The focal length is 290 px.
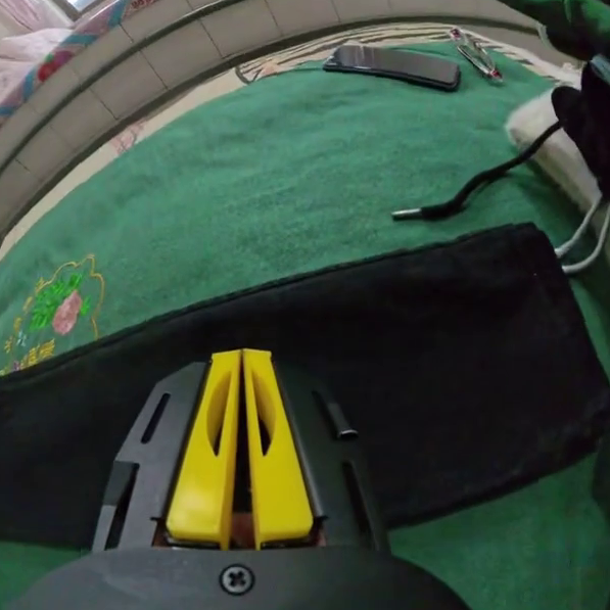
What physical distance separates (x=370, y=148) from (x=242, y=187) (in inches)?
5.10

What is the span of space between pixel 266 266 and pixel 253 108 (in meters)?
0.277

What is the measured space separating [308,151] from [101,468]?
1.149 feet

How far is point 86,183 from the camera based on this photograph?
0.411 m

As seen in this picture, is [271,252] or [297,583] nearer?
[297,583]

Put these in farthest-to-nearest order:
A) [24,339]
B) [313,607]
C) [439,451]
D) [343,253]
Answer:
[24,339], [343,253], [439,451], [313,607]

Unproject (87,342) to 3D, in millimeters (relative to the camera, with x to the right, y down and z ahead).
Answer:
(-217, 30, 233)

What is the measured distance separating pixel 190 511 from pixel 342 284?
160mm

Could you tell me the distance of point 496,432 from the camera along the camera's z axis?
134 millimetres

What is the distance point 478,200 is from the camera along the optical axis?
214mm

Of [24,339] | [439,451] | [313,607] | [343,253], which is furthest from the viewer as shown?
[24,339]

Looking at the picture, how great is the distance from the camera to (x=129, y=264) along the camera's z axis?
26.6cm

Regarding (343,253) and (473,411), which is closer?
(473,411)

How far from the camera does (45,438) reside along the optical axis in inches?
7.35

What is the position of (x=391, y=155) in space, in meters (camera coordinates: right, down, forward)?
(0.085, -0.140, 0.254)

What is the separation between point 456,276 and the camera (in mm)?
180

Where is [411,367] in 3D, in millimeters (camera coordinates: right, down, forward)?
(62, 33, 160)

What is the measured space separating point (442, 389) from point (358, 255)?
106 mm

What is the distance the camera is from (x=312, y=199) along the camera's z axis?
0.801 ft

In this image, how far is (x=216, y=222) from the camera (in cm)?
25.8

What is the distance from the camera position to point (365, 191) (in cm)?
23.7

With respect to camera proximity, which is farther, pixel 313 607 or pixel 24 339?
pixel 24 339

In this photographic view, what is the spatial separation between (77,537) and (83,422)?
0.109 m
